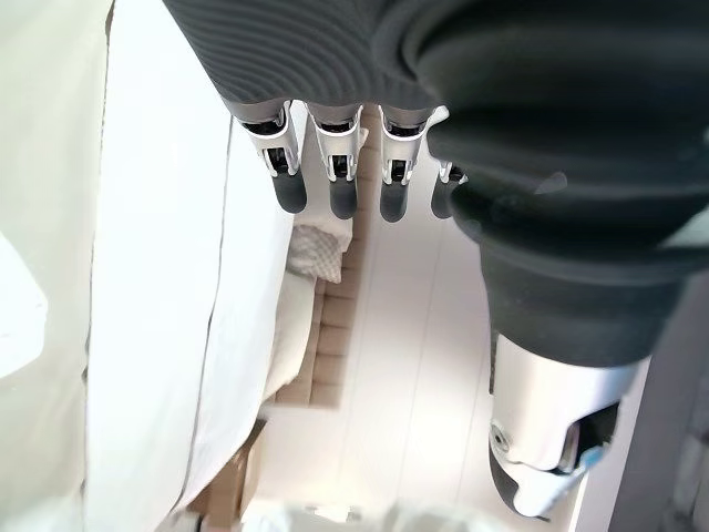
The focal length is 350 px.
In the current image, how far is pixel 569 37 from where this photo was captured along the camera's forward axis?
0.141 feet

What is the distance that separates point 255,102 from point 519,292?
0.279 ft

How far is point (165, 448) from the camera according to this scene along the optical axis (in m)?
0.83

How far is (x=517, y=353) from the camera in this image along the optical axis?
69 millimetres

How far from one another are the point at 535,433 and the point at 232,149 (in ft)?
3.12

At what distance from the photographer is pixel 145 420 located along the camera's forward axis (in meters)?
0.73

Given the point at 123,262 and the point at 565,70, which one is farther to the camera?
the point at 123,262

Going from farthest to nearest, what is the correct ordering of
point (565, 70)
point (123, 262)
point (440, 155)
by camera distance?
point (123, 262)
point (440, 155)
point (565, 70)

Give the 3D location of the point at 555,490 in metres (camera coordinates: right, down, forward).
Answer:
(0.045, 0.048, 0.080)

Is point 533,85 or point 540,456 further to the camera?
point 540,456

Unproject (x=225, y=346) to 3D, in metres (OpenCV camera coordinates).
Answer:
(-0.415, 0.189, 1.056)

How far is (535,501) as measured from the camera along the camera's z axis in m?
0.08

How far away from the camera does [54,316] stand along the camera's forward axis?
48.0 cm

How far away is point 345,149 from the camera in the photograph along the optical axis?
15.6 centimetres

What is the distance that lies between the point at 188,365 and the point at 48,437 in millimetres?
362

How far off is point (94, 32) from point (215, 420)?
997 millimetres

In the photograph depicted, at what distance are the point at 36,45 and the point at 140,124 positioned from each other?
0.592 feet

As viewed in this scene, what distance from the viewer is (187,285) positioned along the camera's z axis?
2.587ft

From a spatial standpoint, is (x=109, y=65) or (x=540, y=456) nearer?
(x=540, y=456)

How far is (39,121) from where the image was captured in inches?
16.05

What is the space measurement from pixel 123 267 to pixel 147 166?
17.9 cm

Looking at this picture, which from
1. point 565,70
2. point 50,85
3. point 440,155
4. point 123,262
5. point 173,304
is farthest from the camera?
point 173,304

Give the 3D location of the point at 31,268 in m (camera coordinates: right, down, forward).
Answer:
(-0.415, -0.019, 0.434)
